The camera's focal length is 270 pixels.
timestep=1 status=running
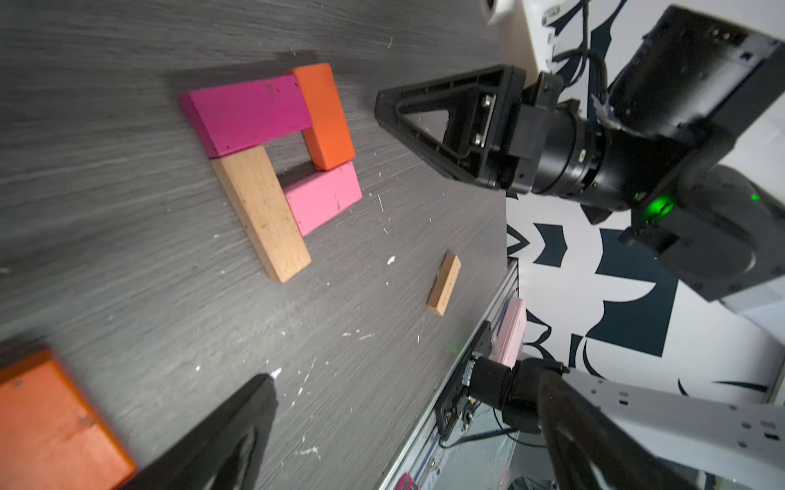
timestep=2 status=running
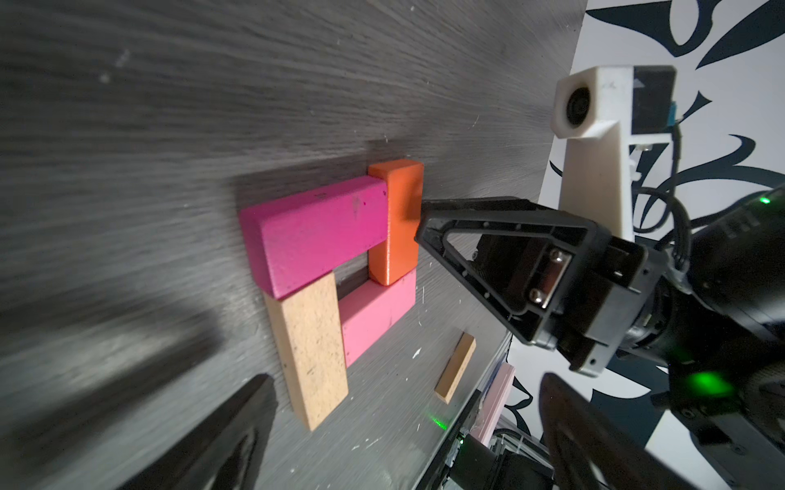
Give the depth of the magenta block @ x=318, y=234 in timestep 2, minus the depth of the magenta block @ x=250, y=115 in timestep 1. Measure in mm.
-44 mm.
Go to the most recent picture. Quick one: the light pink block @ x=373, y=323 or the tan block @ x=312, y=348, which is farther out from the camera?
The light pink block.
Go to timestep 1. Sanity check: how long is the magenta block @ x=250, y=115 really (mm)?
Approximately 62 mm.
